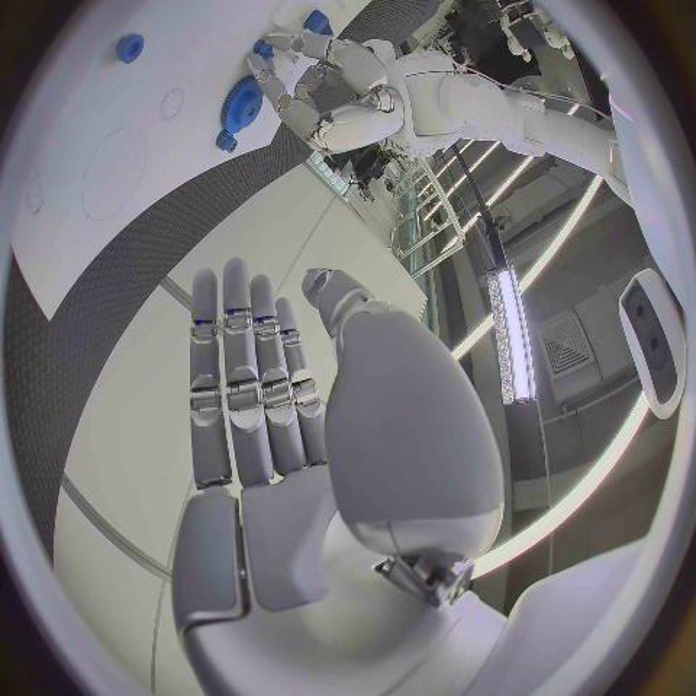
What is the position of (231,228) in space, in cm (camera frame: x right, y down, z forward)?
(-56.8, -48.8, 84.2)

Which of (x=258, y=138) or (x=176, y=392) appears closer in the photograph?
(x=258, y=138)

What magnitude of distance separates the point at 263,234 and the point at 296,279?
269 millimetres

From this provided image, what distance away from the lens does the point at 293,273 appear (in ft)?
3.331

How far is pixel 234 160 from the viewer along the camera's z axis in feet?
0.704

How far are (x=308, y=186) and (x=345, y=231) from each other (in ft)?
1.028

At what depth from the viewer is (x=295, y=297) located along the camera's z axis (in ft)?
3.359

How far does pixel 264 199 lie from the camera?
88.8 centimetres

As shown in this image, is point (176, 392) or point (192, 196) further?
point (176, 392)

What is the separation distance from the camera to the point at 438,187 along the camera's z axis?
96.2 cm

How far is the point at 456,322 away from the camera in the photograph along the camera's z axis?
8.006 ft

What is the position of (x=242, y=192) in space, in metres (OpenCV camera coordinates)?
(-0.200, -0.251, 0.319)

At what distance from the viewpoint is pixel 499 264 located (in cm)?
55.2

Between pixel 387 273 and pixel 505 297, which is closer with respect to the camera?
pixel 505 297

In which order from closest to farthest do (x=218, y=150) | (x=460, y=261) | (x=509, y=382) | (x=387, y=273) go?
(x=218, y=150), (x=509, y=382), (x=387, y=273), (x=460, y=261)

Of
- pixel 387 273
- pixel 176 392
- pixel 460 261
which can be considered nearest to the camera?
pixel 176 392

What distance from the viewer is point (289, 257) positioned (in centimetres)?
99.6

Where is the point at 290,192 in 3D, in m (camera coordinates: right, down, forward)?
(-0.285, -0.693, 0.942)

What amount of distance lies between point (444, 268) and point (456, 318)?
2.501 ft

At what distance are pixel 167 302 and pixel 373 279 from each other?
118.1cm

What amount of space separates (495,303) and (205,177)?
0.814 metres

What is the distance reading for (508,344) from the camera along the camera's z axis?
1.680 ft

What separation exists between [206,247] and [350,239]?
0.812 meters
